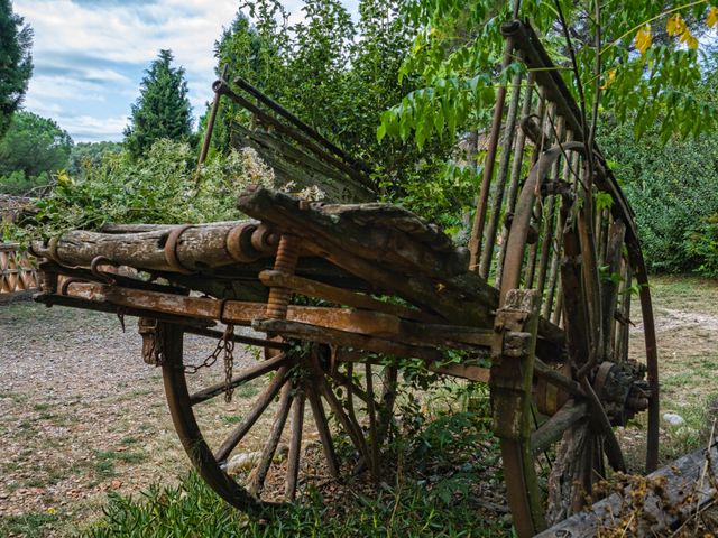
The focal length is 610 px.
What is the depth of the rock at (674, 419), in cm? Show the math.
Endpoints: (663, 414), (683, 423)
Actual span ≈ 19.0 cm
Span in pixels = √((683 − 663)² + (423 − 414)²) = 22 px
Distance from the camera = focal length × actual span ÷ span in pixels = 610 × 19.0 ÷ 22 = 526.8 cm
